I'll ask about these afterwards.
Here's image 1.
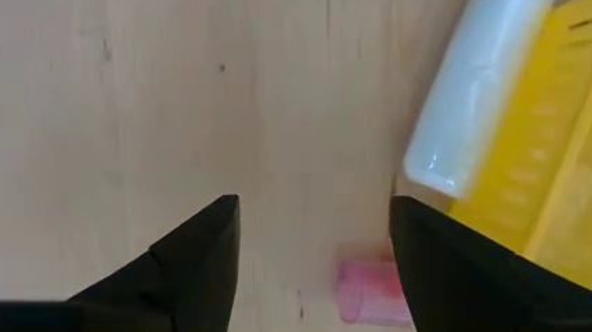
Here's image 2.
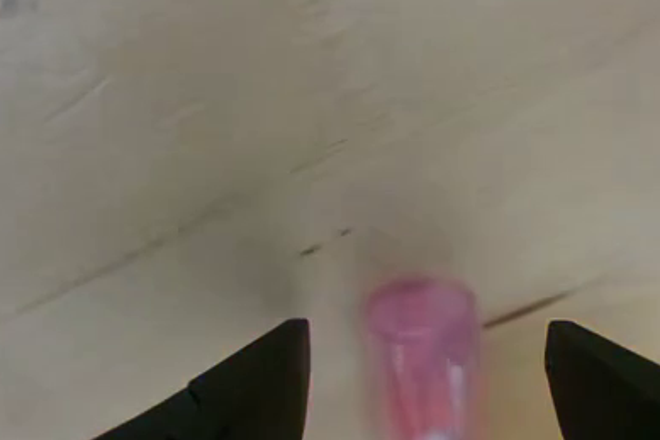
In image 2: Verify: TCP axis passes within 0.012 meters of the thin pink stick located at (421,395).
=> nope
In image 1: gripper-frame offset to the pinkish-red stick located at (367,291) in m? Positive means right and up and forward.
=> 0.030, -0.070, 0.059
